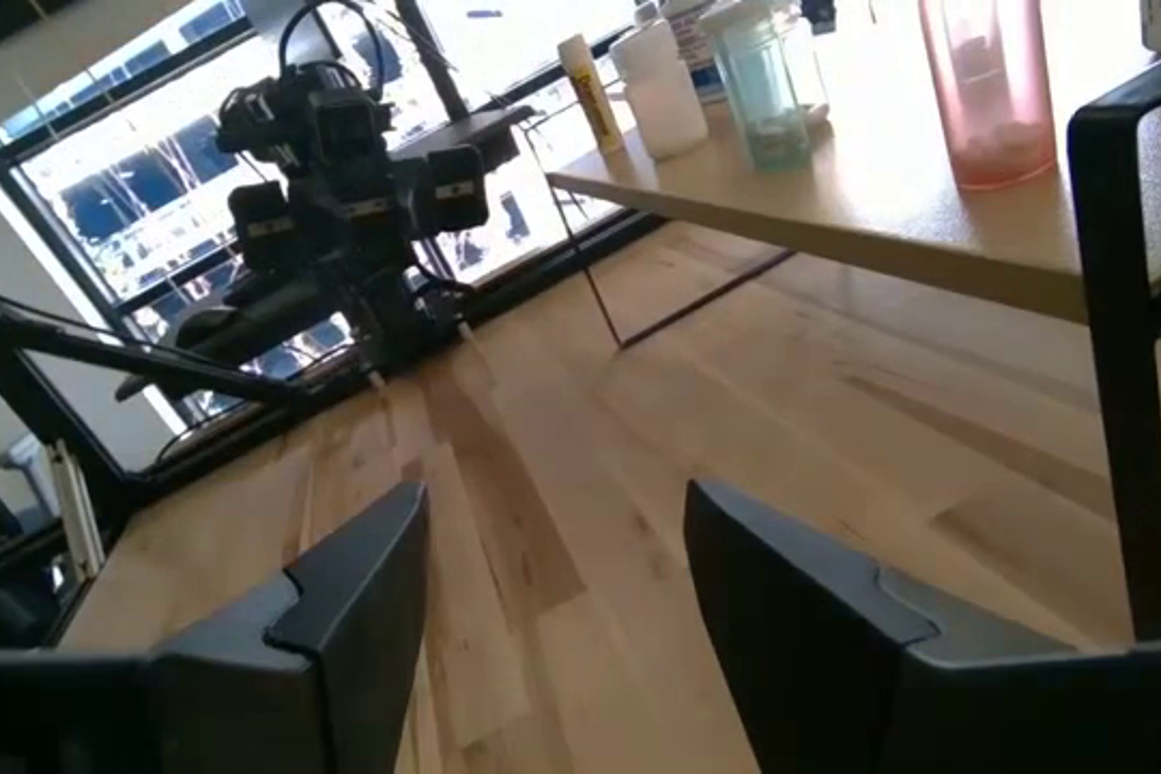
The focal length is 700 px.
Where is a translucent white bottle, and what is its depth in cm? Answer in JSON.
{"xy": [648, 61], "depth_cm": 33.7}
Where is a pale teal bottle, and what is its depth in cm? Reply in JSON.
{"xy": [757, 67], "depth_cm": 25.0}
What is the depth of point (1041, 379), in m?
0.318
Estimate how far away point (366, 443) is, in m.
0.614
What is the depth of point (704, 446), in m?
0.390
